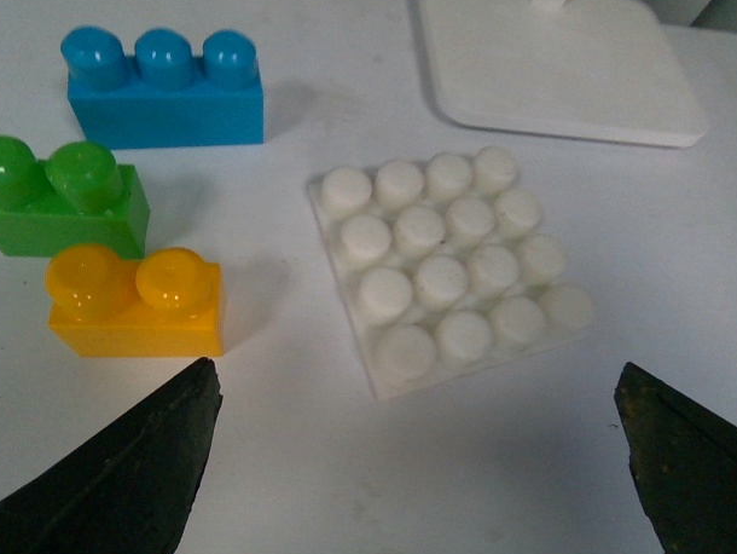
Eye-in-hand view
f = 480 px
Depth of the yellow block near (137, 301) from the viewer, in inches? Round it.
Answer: 7 in
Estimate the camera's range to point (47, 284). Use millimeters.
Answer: 172 mm
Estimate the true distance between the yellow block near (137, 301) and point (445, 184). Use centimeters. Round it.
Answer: 17 cm
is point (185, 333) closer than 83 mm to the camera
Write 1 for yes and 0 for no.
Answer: 0
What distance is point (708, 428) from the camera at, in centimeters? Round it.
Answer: 8 cm
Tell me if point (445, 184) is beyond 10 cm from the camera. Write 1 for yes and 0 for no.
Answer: 1
